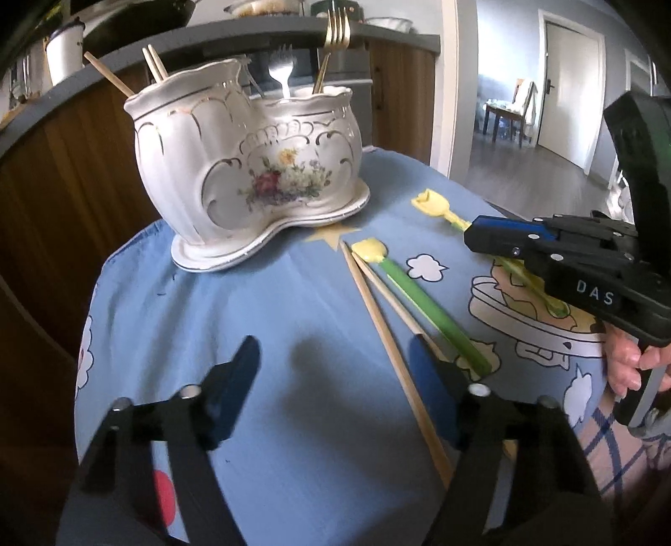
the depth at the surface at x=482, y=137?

2.340 metres

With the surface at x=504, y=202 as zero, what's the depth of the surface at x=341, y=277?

-1.071 metres

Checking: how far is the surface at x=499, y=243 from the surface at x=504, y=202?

1.524 metres

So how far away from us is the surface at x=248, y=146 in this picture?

0.141 metres

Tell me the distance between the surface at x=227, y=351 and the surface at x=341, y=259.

0.107 metres

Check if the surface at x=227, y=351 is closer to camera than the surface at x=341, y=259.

yes

